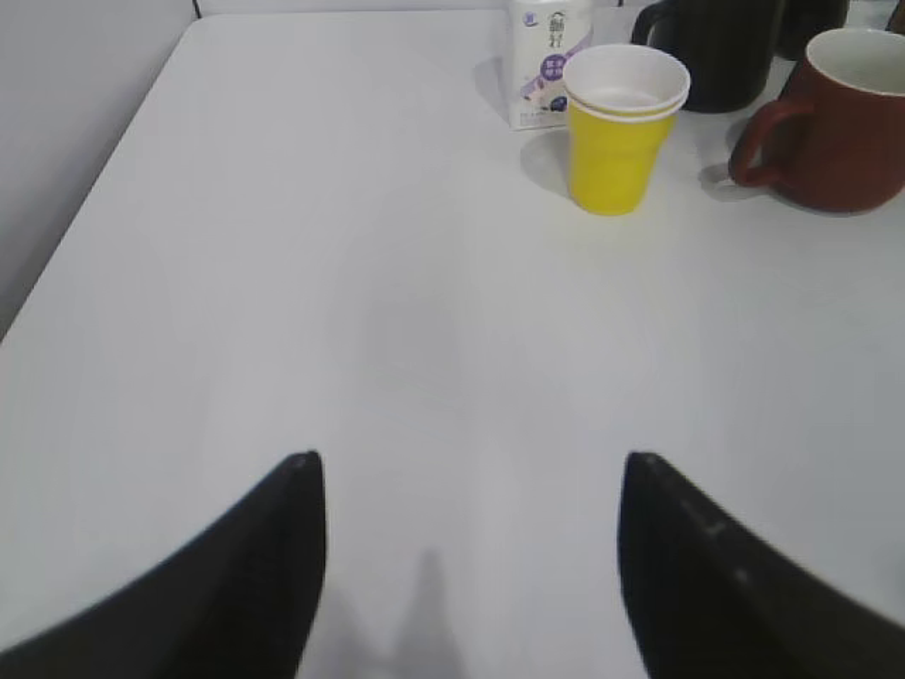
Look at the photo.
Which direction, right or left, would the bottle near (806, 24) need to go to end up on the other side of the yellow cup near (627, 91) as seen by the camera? left
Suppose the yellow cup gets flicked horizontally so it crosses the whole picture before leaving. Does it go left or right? left
